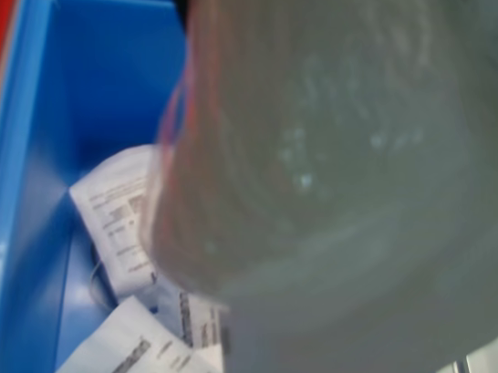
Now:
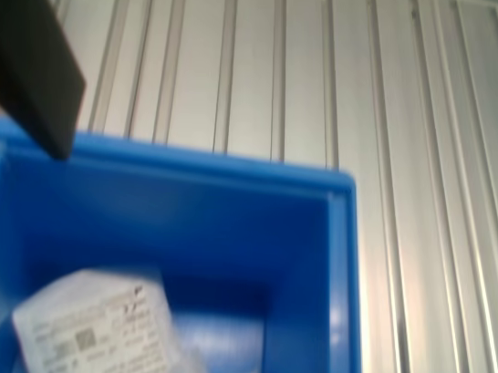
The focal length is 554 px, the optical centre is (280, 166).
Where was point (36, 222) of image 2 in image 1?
[81, 94]
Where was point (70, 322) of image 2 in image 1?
[123, 190]
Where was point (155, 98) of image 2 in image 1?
hidden
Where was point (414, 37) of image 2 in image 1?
out of view
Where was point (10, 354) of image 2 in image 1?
[66, 230]
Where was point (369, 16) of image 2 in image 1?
out of view
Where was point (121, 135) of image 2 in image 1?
hidden
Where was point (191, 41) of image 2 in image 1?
out of view
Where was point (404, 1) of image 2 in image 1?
out of view
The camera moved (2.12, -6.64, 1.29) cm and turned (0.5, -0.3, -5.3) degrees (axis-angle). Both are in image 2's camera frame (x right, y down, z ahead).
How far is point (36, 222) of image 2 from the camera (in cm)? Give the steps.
Same point in image 1: (81, 94)
Lens distortion: small
With the camera's turn undone = (81, 94) rotated by (-0.5, 0.3, 5.3) degrees = (92, 81)
Shift in y = 81 − 222 = -141 px
Pixels from centre = 81 − 166 = -85 px
Depth = (focal length × move down − pixels from centre × move ahead) ÷ shift = (554 × (-6.64) − (-85) × 1.29) ÷ (-141) = (-3678.56 − (-109.65)) ÷ (-141) = -3568.91 ÷ (-141) = 25.3 cm
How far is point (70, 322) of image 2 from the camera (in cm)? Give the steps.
Same point in image 1: (123, 190)
Lens distortion: small
With the camera's turn undone = (123, 190) rotated by (-0.5, 0.3, 5.3) degrees = (124, 180)
Shift in y = 180 − 322 = -142 px
Pixels from centre = 180 − 166 = 14 px
Depth = (focal length × move down − pixels from centre × move ahead) ÷ shift = (554 × (-6.64) − 14 × 1.29) ÷ (-142) = (-3678.56 − 18.06) ÷ (-142) = -3696.62 ÷ (-142) = 26.0 cm
